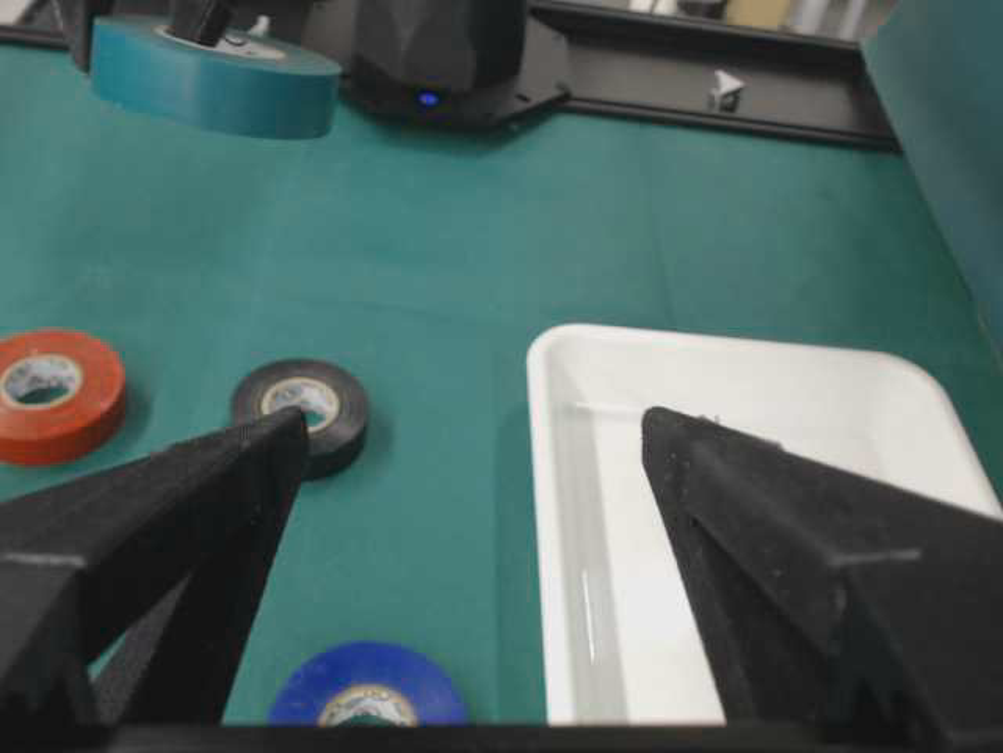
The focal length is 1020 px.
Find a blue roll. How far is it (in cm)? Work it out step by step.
Position in the image: (361, 683)
Edges: (286, 683), (452, 683)
Apparent size = 452 - 286 = 166 px
Physical size ≈ 6.2 cm
Distance = focal length * physical size / apparent size = 1020 * 6.2 / 166 = 38.1 cm
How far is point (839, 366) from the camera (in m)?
0.532
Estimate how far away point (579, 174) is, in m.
0.707
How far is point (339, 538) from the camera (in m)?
0.451
